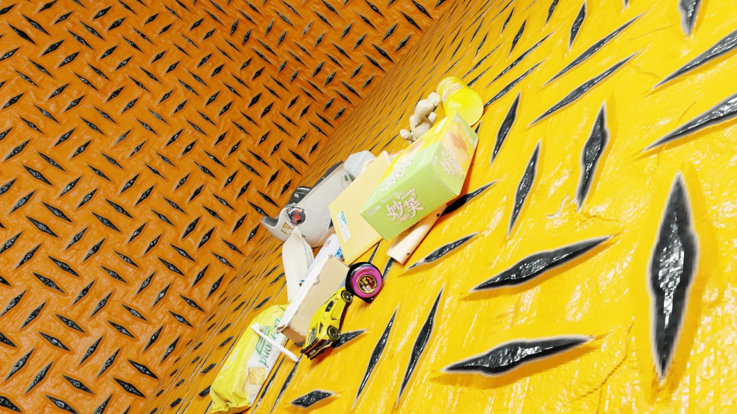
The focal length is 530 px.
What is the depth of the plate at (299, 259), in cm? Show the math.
Edge pixels: (298, 226), (288, 300)
Physical span ≈ 17.5 cm
Span in pixels = √((298 - 288)² + (300 - 226)²) = 75 px
Depth = focal length · physical span / span in pixels = 530 · 17.5 / 75 = 123.7 cm
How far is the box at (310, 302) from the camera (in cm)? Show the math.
Edge pixels: (338, 259), (287, 337)
Physical span ≈ 17.7 cm
Span in pixels = √((338 - 287)² + (337 - 259)²) = 93 px
Depth = focal length · physical span / span in pixels = 530 · 17.7 / 93 = 100.9 cm
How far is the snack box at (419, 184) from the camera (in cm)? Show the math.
Edge pixels: (368, 223), (476, 133)
Physical span ≈ 23.1 cm
Span in pixels = √((476 - 368)² + (223 - 133)²) = 141 px
Depth = focal length · physical span / span in pixels = 530 · 23.1 / 141 = 86.8 cm
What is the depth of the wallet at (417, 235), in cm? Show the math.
Edge pixels: (444, 204), (399, 262)
Physical span ≈ 11.9 cm
Span in pixels = √((444 - 399)² + (262 - 204)²) = 73 px
Depth = focal length · physical span / span in pixels = 530 · 11.9 / 73 = 86.4 cm
